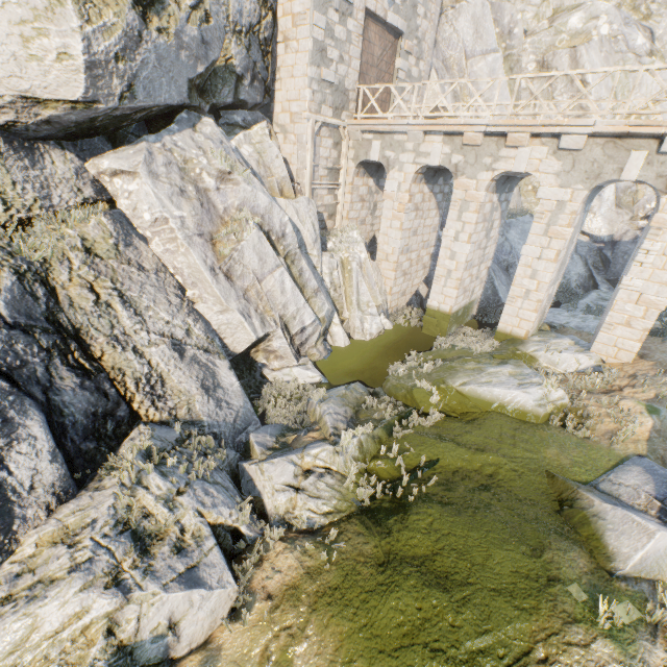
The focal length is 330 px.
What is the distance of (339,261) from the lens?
582 inches

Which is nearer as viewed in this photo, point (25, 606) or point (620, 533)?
point (25, 606)

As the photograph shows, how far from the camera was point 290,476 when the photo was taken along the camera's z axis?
285 inches

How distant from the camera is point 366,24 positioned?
13.9 metres

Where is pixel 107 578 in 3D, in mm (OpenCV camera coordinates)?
(-3087, 3358, 4562)

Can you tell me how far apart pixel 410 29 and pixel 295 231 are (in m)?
11.8

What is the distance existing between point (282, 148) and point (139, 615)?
50.2ft

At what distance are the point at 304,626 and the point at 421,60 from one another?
2261 cm

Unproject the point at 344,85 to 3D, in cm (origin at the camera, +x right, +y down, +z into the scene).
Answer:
(46, -1030, 1388)

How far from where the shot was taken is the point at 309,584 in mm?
5660

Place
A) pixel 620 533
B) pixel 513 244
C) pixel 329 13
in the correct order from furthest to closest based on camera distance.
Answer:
1. pixel 513 244
2. pixel 329 13
3. pixel 620 533

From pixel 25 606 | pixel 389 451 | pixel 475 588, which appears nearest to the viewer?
pixel 25 606

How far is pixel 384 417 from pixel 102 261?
8.10m

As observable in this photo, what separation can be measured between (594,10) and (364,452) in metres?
31.4

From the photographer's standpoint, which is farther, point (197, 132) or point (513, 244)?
point (513, 244)

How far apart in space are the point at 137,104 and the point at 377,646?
12038 mm

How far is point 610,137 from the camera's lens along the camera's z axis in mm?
9547

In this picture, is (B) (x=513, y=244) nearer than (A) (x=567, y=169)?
No

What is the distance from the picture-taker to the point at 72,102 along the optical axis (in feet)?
24.0

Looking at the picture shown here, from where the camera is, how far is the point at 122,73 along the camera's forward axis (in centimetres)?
769

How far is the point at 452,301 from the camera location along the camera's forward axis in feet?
46.0

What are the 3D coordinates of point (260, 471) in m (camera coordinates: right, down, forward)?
(-1.64, 3.09, 7.46)

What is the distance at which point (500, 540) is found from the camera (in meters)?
5.66
